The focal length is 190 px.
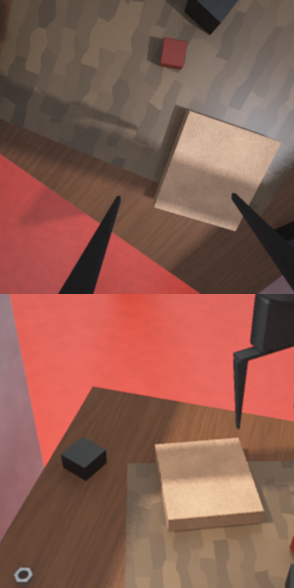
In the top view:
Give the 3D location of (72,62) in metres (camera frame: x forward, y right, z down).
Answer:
(0.244, -0.093, -0.106)

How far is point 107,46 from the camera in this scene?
237 millimetres

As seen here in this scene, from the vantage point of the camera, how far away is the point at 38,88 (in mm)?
255

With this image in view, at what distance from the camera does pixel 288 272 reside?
7.9cm

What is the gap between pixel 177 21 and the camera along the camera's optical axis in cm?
22.5

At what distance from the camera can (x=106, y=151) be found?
0.894ft

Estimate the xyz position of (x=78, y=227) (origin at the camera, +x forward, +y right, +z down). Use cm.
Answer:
(115.7, -40.4, 47.7)

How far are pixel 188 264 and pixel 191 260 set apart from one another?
1.0 cm

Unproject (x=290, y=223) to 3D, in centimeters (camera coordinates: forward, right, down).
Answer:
(28.5, 22.5, 12.0)

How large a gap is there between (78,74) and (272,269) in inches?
16.96

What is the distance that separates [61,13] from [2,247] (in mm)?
1486

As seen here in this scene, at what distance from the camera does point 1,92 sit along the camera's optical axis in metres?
0.259

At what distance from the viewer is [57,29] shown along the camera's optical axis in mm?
235

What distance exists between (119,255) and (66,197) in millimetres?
1083

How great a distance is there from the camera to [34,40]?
0.240 metres

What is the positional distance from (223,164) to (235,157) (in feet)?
0.055

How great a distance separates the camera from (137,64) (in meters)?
0.240

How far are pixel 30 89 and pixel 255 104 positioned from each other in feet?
0.971
